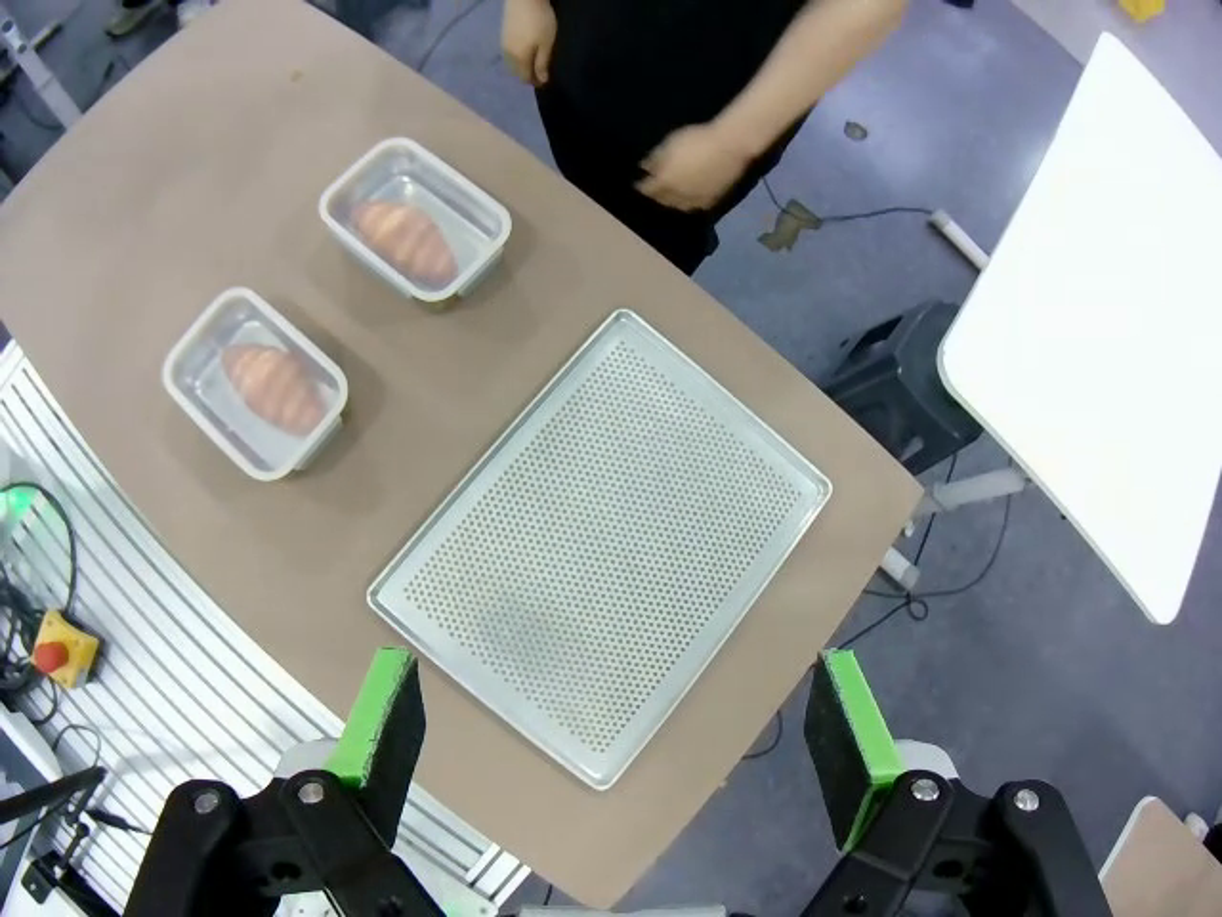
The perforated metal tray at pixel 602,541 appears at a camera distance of 69.0 centimeters.
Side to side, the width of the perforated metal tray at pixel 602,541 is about 41.2 centimeters.
